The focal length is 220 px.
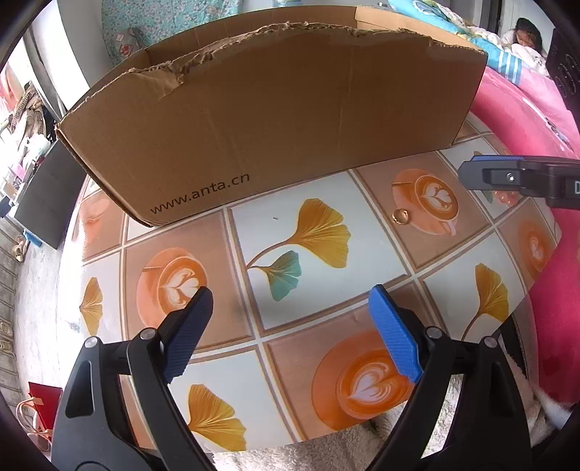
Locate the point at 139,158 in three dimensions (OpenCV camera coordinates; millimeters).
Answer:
(-85, -40, 99)

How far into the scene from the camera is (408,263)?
0.126 m

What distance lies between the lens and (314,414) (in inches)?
3.51

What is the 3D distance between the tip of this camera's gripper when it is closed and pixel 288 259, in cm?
1.8

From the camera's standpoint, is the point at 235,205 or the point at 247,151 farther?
the point at 235,205

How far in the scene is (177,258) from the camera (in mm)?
142

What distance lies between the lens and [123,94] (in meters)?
0.065

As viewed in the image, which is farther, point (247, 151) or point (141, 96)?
point (247, 151)

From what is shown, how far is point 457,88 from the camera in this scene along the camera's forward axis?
10.8 centimetres

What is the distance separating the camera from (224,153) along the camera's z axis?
0.120 m

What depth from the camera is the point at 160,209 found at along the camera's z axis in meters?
0.140

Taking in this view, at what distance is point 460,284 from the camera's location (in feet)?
0.372

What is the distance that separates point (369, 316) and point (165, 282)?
133 mm

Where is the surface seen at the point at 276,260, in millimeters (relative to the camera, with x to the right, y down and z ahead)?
(-9, 18, 136)

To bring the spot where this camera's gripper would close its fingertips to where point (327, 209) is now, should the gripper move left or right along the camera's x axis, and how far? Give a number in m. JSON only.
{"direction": "right", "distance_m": 0.025}

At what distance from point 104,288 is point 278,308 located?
0.149 meters

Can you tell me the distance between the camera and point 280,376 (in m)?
0.101

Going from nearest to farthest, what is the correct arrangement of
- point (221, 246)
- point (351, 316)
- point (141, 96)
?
point (141, 96) < point (351, 316) < point (221, 246)

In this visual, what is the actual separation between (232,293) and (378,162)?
5.85 inches

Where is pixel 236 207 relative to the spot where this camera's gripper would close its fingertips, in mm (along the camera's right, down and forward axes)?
(-39, -52, 27)

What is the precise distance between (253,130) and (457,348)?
14.2 cm

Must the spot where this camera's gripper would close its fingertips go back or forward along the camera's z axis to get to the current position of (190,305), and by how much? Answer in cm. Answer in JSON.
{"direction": "back", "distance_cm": 3.8}

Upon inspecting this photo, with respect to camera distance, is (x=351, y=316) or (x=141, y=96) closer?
(x=141, y=96)

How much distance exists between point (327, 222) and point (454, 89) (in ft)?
0.487

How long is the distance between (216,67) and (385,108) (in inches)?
4.15

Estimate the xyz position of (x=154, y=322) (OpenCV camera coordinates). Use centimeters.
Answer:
(-9.1, 6.1, 11.9)

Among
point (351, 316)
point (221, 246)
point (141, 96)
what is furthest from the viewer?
point (221, 246)
